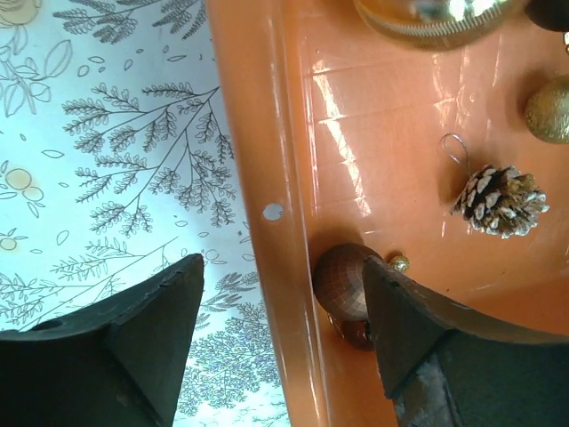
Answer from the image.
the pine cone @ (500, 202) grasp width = 46 mm
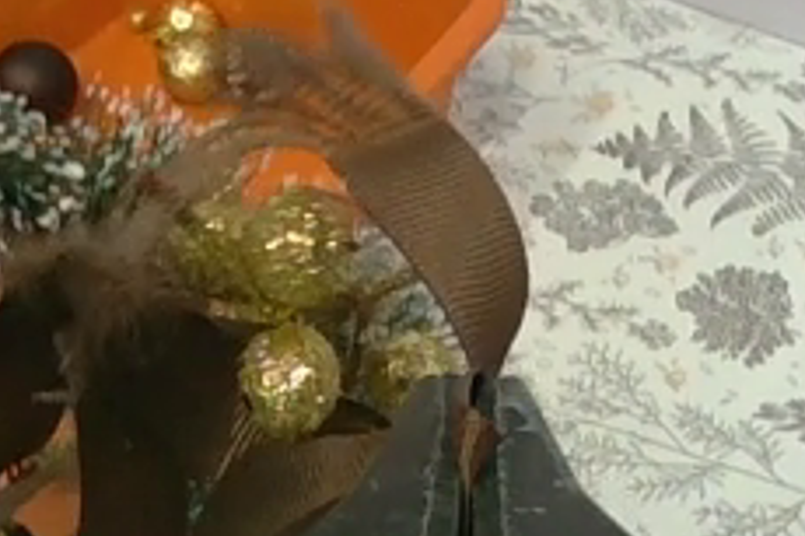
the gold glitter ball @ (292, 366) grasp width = 12 mm
